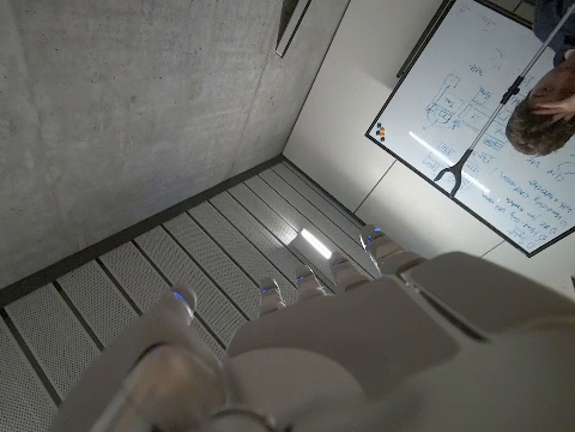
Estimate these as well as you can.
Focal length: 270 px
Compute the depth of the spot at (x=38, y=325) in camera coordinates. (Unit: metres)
1.02 meters

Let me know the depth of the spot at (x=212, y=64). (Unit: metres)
1.28 meters

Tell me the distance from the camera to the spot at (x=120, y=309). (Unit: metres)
1.21 meters

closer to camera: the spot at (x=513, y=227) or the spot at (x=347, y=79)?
the spot at (x=513, y=227)

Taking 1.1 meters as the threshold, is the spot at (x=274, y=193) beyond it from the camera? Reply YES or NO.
YES

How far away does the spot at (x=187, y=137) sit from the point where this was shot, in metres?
1.44 meters

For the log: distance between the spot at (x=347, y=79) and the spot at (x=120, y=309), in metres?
2.12 meters

